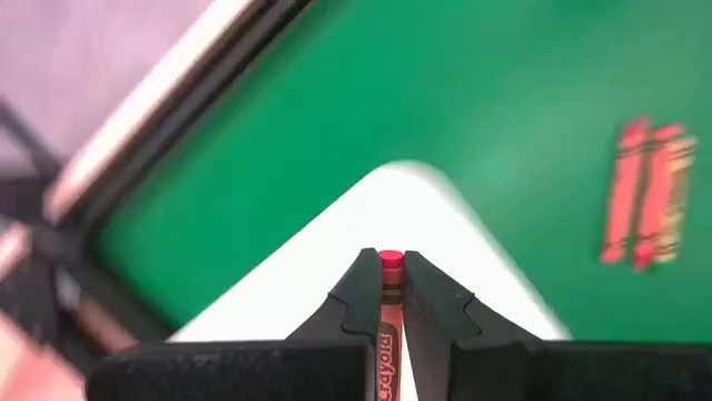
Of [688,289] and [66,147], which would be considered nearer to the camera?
[688,289]

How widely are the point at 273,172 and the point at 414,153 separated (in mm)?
95

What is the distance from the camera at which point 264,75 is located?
0.760ft

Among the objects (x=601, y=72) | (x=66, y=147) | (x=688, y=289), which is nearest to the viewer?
(x=601, y=72)

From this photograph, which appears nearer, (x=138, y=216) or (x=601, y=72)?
(x=601, y=72)

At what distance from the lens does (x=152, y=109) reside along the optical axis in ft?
0.746

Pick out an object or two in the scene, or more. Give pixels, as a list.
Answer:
- red crayon (388, 312)

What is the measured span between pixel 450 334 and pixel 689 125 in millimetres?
255

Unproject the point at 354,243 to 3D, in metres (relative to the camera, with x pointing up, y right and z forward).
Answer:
(-0.027, -0.003, 0.249)

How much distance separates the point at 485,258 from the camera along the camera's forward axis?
24.4cm

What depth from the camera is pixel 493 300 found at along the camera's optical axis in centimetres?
24.9

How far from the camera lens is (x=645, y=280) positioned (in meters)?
0.239

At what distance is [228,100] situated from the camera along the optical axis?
0.776 feet

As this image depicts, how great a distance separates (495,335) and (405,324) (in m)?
0.032

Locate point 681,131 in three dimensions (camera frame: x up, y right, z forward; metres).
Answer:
(0.044, 0.199, 0.220)

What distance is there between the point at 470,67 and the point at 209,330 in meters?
0.258

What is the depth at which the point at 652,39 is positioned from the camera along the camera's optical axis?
21.2 cm

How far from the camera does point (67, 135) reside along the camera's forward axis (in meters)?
0.269
